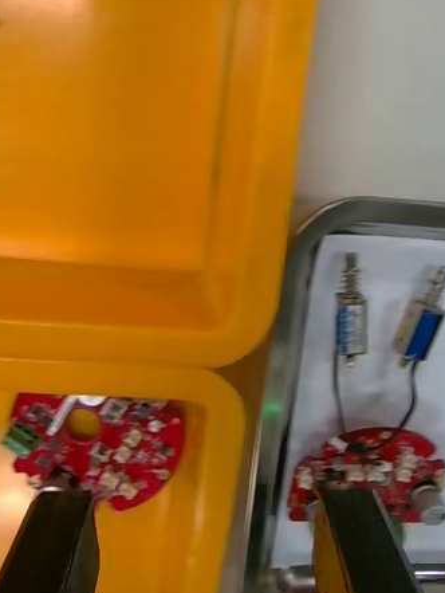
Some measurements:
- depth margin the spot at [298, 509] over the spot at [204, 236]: 2 in
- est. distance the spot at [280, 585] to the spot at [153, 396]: 7 in
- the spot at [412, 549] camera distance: 14 in
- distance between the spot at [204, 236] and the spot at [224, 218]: 1 in
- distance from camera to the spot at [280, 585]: 13 in
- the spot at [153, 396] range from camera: 8 in
